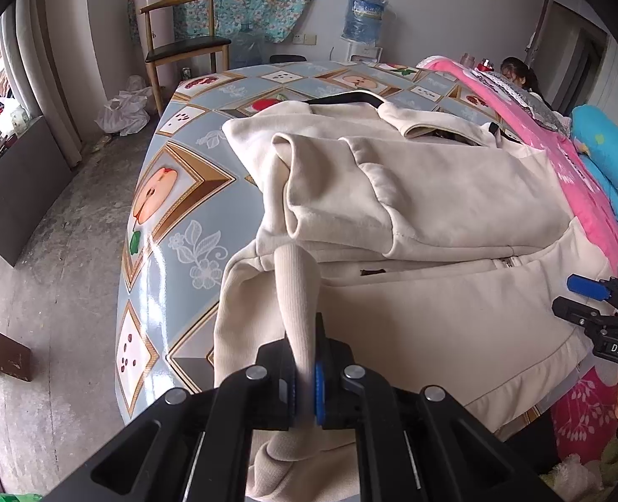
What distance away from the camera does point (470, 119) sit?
35.6 cm

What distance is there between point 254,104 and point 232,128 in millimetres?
94

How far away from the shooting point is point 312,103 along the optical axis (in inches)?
10.50

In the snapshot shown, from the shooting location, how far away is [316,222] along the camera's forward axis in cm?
13.3

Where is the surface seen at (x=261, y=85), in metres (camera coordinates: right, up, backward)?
(-0.069, 0.252, -0.327)

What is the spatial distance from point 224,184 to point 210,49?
107.0 cm

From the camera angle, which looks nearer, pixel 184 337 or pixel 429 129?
pixel 184 337

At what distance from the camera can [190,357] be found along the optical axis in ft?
0.397

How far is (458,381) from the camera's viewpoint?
11.1 cm

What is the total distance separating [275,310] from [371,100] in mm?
276

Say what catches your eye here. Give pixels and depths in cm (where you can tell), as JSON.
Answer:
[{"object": "person", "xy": [516, 73]}, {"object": "large cream jacket", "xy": [445, 196], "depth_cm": 20.1}, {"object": "wooden chair", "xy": [185, 49]}, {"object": "table", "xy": [164, 196], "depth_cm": 18.9}, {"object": "water bottle", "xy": [368, 9]}]

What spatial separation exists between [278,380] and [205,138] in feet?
0.792

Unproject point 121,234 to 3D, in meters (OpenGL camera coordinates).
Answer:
(-0.591, 0.058, -0.659)

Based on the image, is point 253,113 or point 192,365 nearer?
point 192,365

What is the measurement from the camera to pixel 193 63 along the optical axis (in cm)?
117.4

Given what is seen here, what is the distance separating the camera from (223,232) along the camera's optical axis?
0.549 feet

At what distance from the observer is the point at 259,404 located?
69 mm
